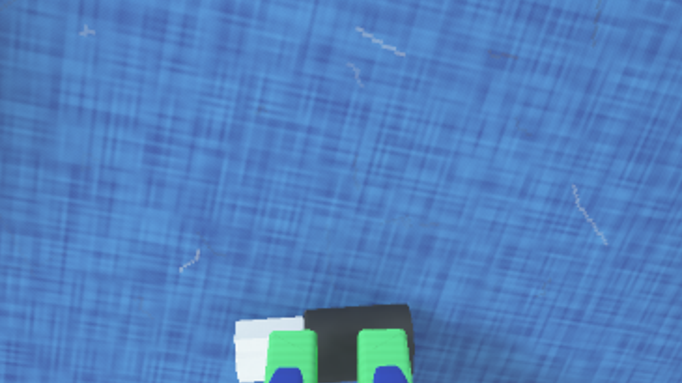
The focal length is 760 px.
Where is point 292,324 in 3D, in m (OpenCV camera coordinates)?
(-0.010, 0.029, 0.166)

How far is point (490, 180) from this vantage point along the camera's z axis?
0.161 m

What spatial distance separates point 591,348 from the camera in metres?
0.184

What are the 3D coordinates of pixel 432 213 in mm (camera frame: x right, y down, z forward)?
(20, 5, 163)

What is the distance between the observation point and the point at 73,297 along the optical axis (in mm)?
165

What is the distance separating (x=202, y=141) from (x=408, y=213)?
0.046m

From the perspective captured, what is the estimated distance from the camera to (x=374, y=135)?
0.505 feet

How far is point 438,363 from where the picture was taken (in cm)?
18.2

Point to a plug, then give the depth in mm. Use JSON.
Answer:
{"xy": [331, 339], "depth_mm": 161}

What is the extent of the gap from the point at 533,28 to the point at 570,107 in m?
0.019

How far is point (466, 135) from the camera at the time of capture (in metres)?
0.156

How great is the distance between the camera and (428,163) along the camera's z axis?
0.517ft

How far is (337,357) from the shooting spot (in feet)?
0.529
